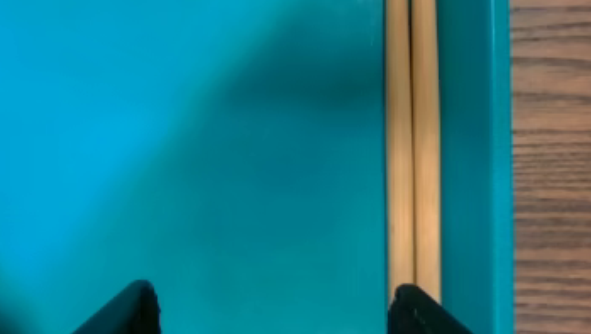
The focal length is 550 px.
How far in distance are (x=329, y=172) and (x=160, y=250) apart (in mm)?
56

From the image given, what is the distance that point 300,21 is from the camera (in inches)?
5.97

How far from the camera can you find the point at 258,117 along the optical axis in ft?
0.52

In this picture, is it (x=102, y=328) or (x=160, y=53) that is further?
(x=160, y=53)

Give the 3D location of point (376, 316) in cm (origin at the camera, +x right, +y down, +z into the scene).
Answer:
(2.3, 4.3, 16.5)

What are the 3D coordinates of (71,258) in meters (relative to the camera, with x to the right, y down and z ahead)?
(-0.069, 0.028, 0.170)

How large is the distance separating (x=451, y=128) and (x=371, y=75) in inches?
1.01

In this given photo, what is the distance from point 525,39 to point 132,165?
0.12 metres

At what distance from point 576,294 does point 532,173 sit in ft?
0.12

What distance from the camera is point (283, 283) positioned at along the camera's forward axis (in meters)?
0.17

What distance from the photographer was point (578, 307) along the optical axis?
163mm

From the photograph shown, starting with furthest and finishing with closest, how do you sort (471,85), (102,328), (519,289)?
(519,289)
(471,85)
(102,328)

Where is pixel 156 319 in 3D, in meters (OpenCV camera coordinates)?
(-0.025, 0.027, 0.101)

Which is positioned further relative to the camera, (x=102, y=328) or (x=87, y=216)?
(x=87, y=216)

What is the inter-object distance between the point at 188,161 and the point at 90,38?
4.7 centimetres

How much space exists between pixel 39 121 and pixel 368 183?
0.10 meters

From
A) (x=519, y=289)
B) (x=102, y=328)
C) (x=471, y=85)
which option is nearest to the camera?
(x=102, y=328)

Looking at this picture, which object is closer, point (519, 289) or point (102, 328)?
point (102, 328)

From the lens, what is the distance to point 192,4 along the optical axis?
153mm

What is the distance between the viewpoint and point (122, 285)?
0.560 feet

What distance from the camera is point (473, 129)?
0.473 feet

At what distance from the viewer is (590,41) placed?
14.9 cm

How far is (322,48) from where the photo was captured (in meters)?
0.15
